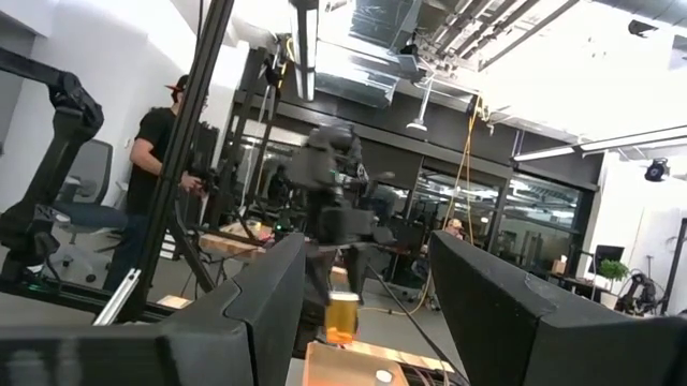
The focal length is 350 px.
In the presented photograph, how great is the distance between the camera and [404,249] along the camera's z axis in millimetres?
4382

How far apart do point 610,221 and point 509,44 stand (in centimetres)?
291.7

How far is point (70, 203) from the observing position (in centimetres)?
292.6

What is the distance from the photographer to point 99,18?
3380 mm

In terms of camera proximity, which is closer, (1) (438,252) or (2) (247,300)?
(2) (247,300)

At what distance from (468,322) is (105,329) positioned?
0.243 ft

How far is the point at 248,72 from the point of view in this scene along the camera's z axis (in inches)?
161.85

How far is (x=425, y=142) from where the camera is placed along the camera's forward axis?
15.643 ft

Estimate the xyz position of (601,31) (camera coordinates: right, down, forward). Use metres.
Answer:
(2.082, -1.265, 2.773)

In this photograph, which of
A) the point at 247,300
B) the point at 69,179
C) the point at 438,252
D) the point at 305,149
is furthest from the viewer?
the point at 69,179

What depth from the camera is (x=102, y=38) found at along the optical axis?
338.1 cm

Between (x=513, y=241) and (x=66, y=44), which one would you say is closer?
(x=66, y=44)

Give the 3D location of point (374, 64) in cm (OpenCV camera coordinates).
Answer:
(34.5, -133.5, 374.5)

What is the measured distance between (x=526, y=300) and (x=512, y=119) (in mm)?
5053

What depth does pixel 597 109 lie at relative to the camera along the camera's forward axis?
375.1 centimetres

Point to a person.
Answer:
[159,161]

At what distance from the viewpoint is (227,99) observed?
13.196 feet

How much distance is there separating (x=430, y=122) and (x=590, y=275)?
8.382 ft
